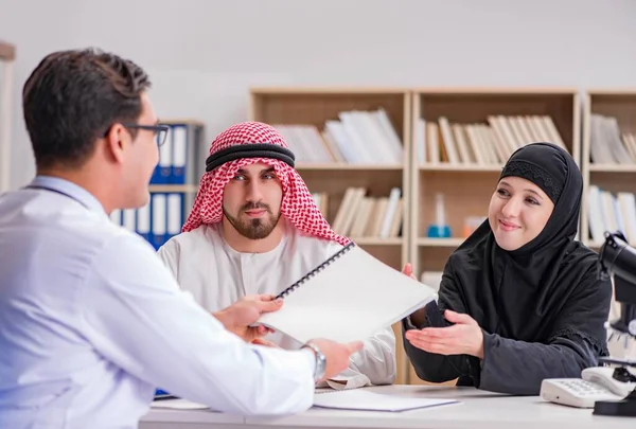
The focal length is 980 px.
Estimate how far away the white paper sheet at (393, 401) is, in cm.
219.7
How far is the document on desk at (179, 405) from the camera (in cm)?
216.4
